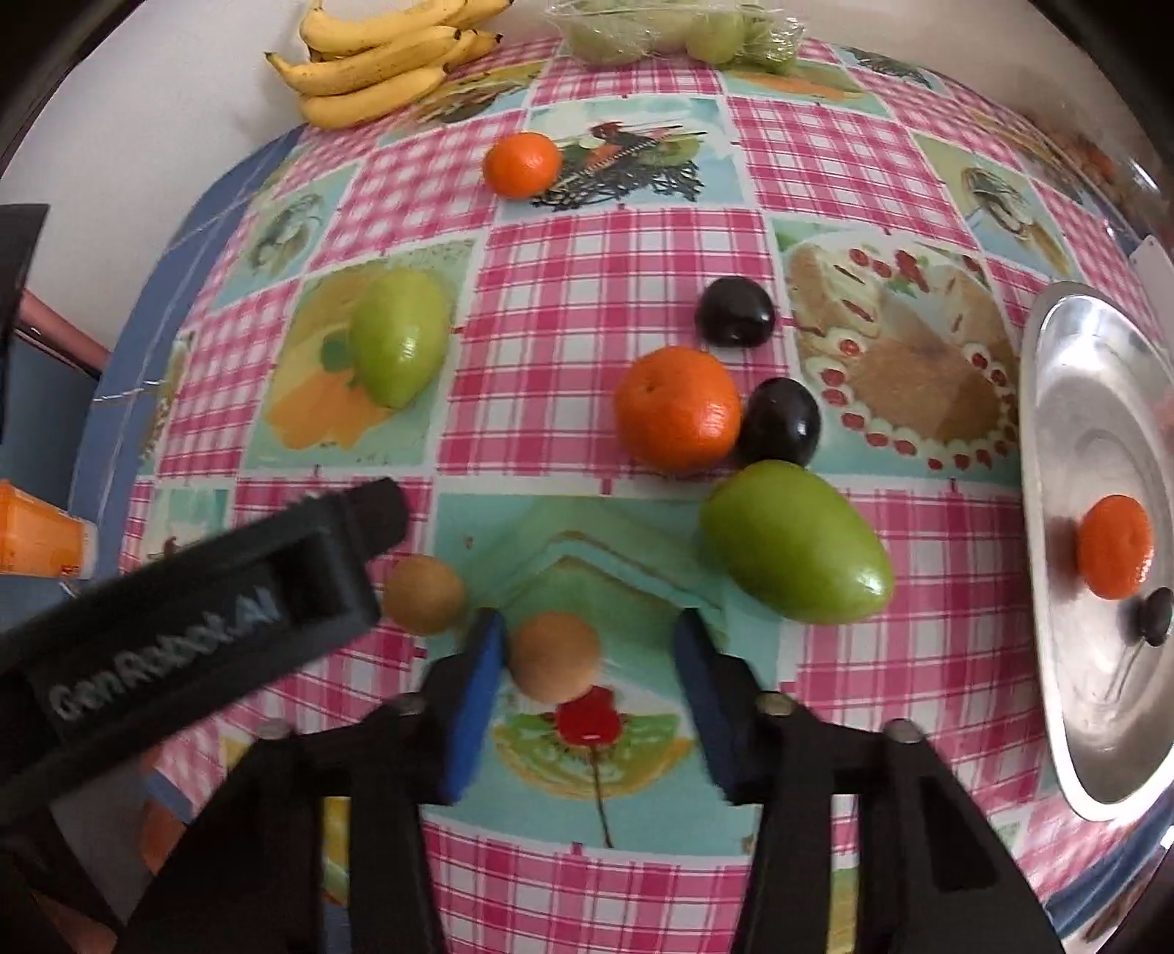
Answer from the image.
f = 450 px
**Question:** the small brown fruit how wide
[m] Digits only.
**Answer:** 0.03

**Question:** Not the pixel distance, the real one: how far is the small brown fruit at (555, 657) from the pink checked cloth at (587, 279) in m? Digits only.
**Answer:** 0.14

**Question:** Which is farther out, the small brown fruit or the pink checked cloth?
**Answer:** pink checked cloth

